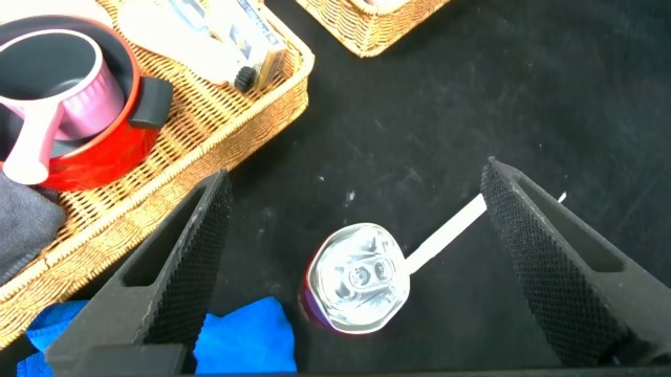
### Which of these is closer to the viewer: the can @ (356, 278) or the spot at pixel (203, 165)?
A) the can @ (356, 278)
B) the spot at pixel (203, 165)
A

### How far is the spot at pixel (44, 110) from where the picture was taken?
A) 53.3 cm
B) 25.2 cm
B

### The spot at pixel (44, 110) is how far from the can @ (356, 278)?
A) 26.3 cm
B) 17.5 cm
A

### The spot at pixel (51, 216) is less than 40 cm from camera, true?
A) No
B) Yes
B

